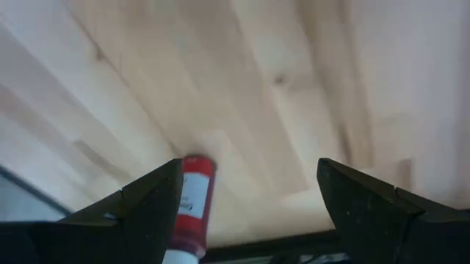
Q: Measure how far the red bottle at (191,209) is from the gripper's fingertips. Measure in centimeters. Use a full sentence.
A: Measured at the fingertips, my distance to the red bottle at (191,209) is 8.4 centimeters.
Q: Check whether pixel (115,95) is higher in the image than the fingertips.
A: Yes.
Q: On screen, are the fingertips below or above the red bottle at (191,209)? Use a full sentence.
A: In the photo, the fingertips are above the red bottle at (191,209).
